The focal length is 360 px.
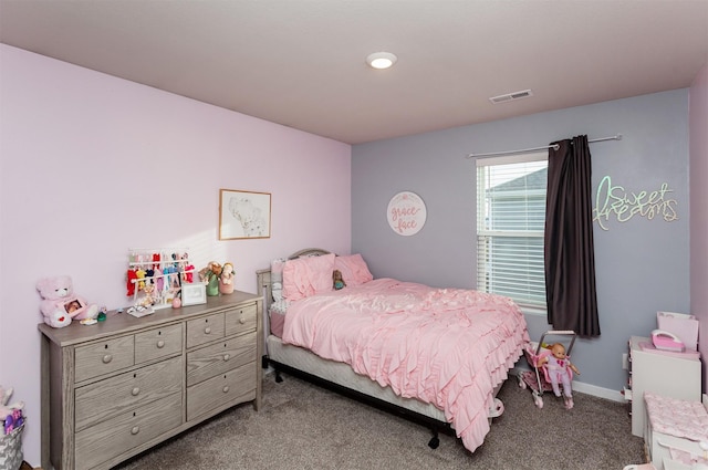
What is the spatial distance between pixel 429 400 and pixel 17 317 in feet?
8.13

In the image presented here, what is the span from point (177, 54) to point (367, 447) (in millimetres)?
2712

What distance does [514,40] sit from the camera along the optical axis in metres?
1.95

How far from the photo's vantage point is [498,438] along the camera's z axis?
2408mm

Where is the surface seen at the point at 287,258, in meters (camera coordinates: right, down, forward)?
(-0.70, 0.24, 3.76)

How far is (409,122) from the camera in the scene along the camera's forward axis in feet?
11.7

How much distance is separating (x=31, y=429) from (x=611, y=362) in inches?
164

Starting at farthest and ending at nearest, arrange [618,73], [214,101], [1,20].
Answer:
[214,101], [618,73], [1,20]

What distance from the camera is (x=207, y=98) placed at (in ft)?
9.50

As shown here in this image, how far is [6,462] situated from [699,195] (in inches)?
171

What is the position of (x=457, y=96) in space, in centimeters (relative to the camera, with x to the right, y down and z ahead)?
(82, -110, 284)

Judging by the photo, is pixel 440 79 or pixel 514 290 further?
pixel 514 290

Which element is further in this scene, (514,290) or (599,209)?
(514,290)

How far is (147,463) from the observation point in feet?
7.07

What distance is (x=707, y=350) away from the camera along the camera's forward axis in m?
2.28

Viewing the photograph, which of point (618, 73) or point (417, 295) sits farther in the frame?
point (417, 295)

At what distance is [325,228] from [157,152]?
2022mm

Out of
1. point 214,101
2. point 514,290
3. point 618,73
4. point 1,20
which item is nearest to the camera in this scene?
point 1,20

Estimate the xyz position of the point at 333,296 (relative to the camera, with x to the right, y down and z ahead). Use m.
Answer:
(-0.19, 0.56, 3.25)

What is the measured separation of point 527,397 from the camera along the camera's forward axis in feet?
9.75

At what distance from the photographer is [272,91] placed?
271cm

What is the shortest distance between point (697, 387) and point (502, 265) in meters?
1.65

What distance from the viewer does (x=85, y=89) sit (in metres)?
2.31
